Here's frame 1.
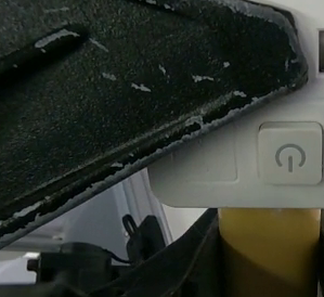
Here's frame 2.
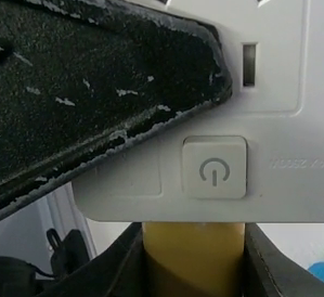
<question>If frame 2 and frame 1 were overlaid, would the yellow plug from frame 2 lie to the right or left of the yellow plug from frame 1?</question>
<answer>left</answer>
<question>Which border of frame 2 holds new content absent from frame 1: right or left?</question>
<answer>right</answer>
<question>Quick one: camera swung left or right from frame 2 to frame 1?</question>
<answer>left</answer>
